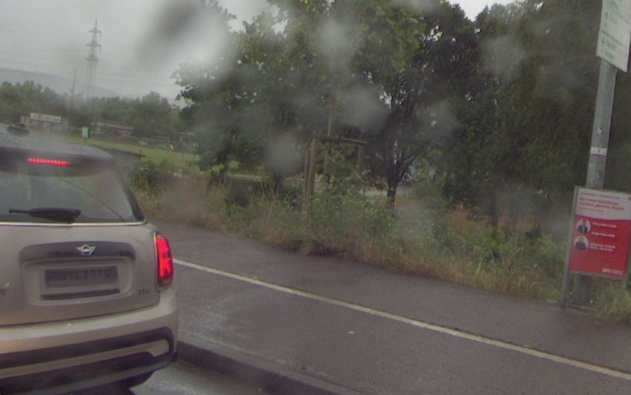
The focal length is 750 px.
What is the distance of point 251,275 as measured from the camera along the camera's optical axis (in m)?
7.97

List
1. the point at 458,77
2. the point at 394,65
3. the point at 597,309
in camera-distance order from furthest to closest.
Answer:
the point at 458,77 > the point at 394,65 > the point at 597,309

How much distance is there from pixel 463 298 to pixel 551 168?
25.5m

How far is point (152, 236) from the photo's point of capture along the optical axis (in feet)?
13.7

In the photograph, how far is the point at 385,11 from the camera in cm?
1006

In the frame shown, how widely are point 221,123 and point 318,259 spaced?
111 ft

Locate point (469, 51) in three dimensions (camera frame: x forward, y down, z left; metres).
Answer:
(38.25, -7.24, -8.03)

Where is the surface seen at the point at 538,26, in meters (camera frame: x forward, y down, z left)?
(31.58, -7.06, -9.64)

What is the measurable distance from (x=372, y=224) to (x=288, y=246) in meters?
1.14

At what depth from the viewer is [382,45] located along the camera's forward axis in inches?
434

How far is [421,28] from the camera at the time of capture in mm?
10576

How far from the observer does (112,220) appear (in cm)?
398

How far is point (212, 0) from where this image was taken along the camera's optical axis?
148ft

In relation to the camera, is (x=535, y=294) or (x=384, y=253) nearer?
(x=535, y=294)

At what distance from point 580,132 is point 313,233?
84.6ft

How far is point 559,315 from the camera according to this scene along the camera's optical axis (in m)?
7.49

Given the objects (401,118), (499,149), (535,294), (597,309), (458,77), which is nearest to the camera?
(597,309)

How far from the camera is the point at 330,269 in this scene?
8.87m

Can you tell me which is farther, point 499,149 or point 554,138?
point 499,149

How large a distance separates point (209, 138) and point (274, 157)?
20.2 feet

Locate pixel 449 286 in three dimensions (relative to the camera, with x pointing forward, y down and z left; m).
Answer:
(8.46, 0.96, -1.52)

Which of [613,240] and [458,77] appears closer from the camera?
[613,240]

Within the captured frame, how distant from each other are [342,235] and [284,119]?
37.0m
